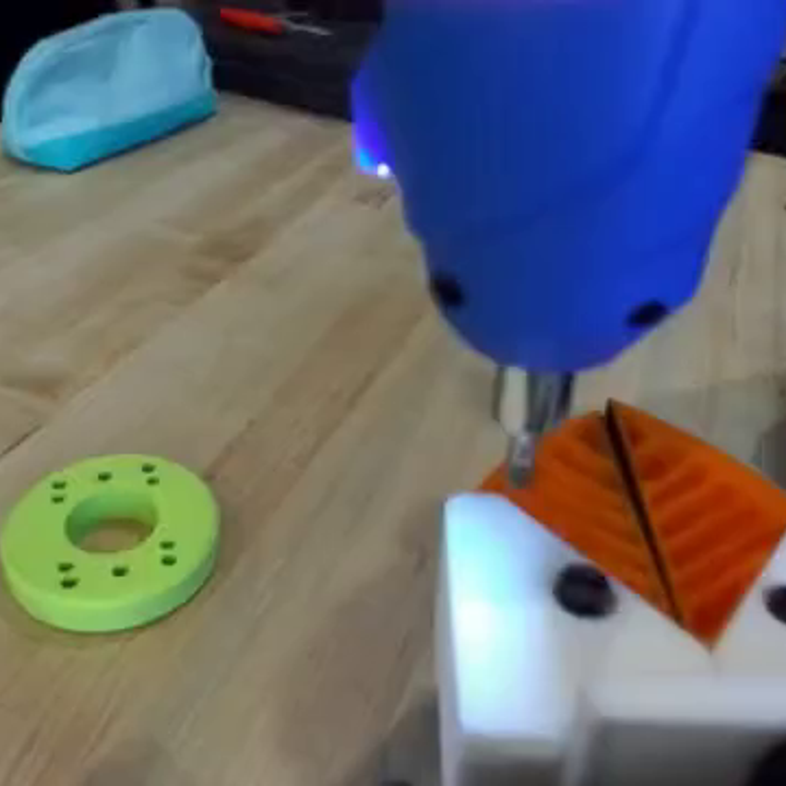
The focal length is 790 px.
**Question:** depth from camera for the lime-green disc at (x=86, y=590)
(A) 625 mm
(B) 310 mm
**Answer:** (B) 310 mm

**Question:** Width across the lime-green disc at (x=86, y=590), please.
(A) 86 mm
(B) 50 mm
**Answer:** (A) 86 mm

